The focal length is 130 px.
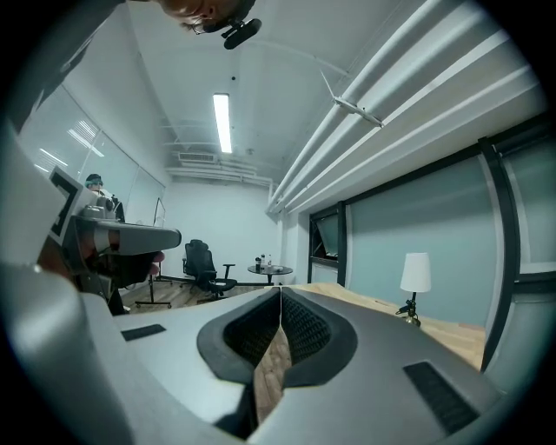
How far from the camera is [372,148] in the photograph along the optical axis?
0.906 m

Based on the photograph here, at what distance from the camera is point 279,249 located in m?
3.100

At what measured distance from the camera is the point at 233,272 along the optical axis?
118.88 inches

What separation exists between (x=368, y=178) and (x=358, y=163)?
0.678ft

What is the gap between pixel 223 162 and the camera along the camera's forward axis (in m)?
2.898

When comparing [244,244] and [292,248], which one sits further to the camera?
[244,244]

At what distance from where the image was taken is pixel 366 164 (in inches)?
40.64

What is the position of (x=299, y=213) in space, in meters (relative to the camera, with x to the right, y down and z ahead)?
(0.401, -0.225, 2.599)

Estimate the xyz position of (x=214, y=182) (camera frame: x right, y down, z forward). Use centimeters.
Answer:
(-173.7, -111.1, 318.8)

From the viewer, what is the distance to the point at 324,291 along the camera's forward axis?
1.067 m

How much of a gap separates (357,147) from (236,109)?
6.838 ft

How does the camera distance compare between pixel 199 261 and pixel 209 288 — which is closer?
pixel 209 288

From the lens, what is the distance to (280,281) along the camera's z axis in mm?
3175

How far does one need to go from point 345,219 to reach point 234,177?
269.0 centimetres

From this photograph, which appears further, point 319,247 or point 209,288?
point 319,247

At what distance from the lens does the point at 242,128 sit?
217.8 cm

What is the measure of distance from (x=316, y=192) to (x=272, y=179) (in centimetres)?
155.8

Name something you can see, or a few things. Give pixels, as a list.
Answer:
- lamp [416,275]
